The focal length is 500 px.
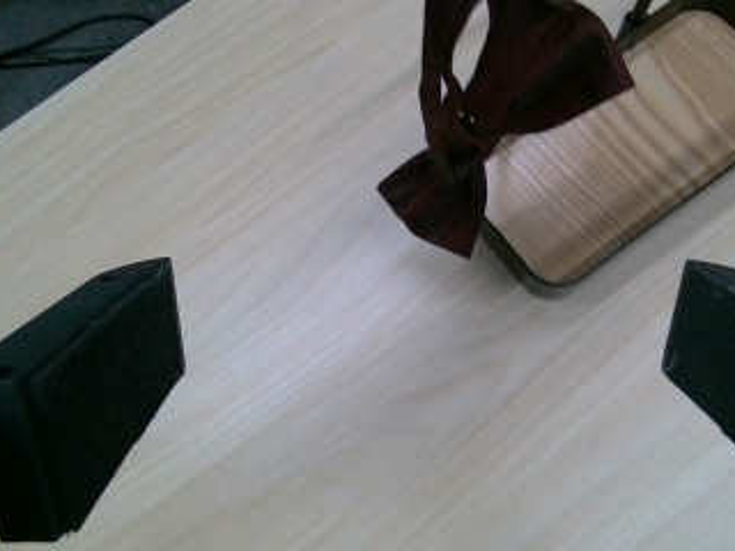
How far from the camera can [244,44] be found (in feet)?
1.217

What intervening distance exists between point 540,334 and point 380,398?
95mm

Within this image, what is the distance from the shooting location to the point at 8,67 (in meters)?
1.316

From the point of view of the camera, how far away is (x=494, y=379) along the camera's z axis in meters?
0.266

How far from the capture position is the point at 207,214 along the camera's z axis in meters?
0.333

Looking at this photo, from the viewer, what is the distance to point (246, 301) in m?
0.308

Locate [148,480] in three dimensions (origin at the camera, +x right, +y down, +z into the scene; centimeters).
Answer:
(-12.4, 11.6, 28.6)

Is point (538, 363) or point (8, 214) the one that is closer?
point (538, 363)

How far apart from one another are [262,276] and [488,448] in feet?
0.540

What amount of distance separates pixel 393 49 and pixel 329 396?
236mm

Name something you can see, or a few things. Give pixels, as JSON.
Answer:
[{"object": "bow tie", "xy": [499, 97]}]

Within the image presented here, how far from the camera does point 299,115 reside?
34.2cm

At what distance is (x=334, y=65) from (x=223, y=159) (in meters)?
0.101

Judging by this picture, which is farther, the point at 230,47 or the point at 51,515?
the point at 230,47

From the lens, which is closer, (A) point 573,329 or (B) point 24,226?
(A) point 573,329

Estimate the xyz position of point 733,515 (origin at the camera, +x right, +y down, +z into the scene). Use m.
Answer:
(0.173, 0.113, 0.226)

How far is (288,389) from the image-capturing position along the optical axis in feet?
0.939

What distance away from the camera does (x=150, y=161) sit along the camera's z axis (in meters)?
0.355
